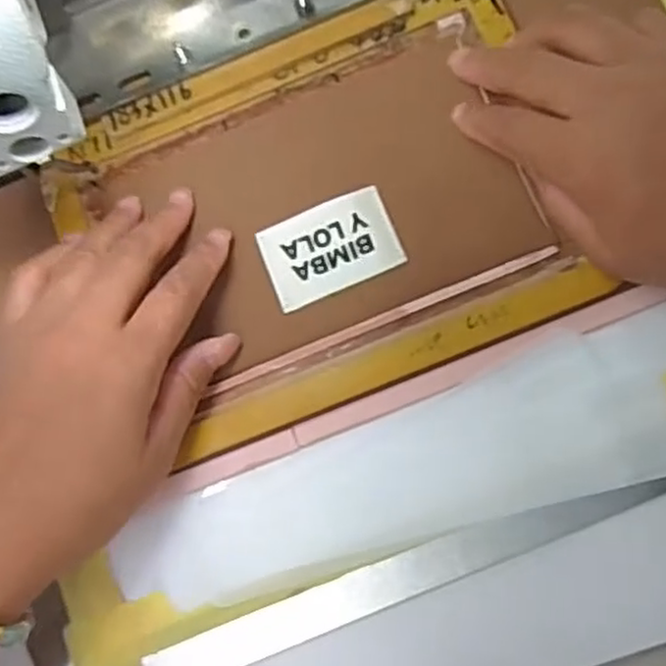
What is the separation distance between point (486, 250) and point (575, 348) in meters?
0.057

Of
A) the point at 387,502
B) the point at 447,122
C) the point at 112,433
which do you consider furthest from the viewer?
the point at 447,122

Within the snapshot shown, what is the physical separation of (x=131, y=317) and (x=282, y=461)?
0.086 meters

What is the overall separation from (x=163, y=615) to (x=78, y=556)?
53 mm

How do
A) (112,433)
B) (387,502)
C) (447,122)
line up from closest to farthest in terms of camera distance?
(112,433)
(387,502)
(447,122)

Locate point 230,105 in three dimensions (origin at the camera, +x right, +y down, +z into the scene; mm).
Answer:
(-47, -106, 348)

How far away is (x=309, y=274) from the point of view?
323 millimetres

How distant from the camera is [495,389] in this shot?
300 millimetres

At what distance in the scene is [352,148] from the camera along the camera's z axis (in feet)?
1.110

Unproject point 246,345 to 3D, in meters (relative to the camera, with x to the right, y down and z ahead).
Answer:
(-0.038, 0.006, 0.319)

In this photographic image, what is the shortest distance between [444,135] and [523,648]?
0.737ft

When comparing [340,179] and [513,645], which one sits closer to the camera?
[513,645]

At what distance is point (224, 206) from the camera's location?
340 millimetres

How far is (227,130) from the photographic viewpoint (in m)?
0.350

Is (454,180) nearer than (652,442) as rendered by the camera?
No

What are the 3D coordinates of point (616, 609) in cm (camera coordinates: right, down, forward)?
(11.6, 11.3, 27.8)

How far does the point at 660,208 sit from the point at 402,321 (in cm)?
11.2

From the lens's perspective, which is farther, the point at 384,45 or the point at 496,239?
the point at 384,45

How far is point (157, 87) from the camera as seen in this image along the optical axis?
34.6 cm

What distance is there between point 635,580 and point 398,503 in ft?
0.334

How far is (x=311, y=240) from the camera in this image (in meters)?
0.328

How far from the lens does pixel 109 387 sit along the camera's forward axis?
26.8 centimetres

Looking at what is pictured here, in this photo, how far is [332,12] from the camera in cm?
34.0
